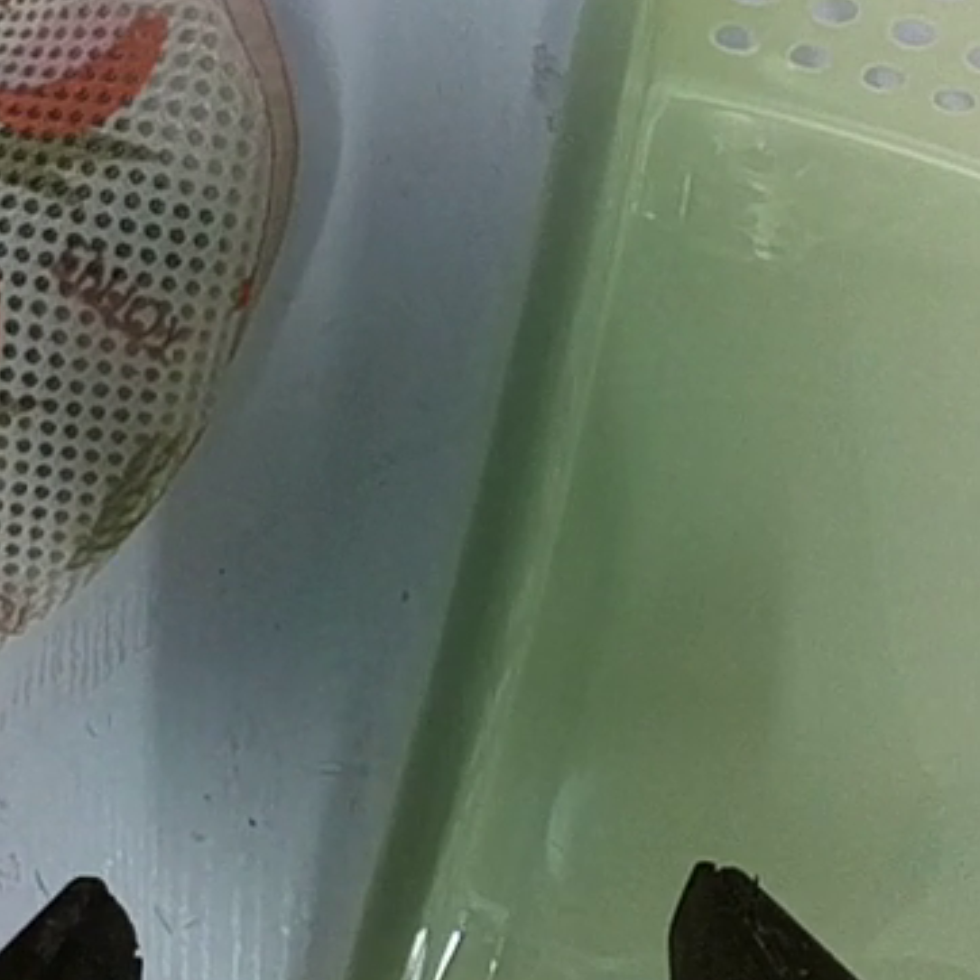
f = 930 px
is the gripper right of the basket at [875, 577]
No.
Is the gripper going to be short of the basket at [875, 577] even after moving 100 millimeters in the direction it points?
No.
